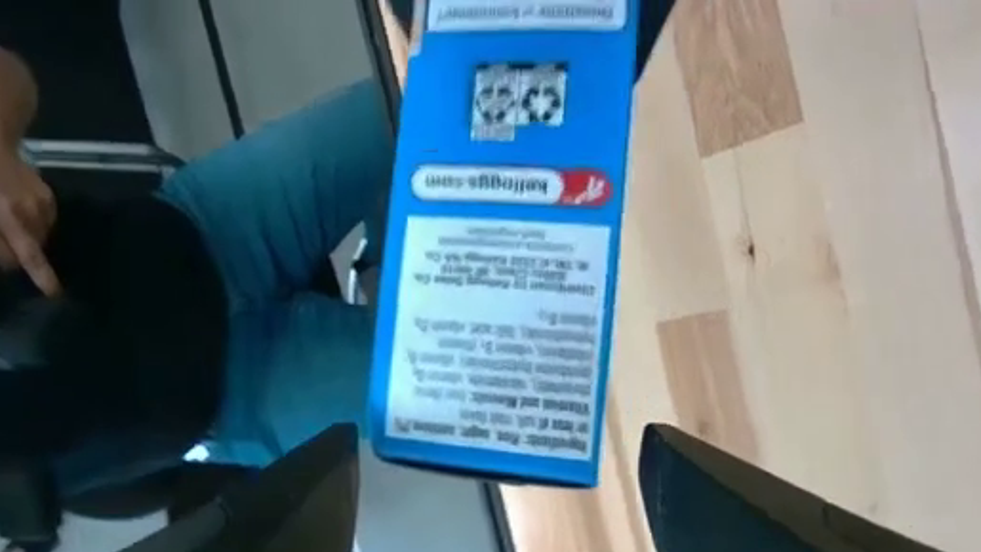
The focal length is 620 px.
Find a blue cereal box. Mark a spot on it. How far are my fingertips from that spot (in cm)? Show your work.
Where the fingertips would meet: pixel (503, 451), depth ≈ 10.9 cm
Blue cereal box: pixel (511, 149), depth ≈ 10.9 cm
Forward = object depth - fingertip depth = 10.9 - 10.9 = 0.0 cm
Right of the fingertips ≈ 0.1 cm
Down from the fingertips ≈ -5.4 cm
Straight-line distance = √(forward² + right² + down²) = √(0.0² + 0.1² + (-5.4)²) = 5.4 cm
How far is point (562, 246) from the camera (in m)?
0.105
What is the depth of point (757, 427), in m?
0.307
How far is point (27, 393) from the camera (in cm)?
62.8
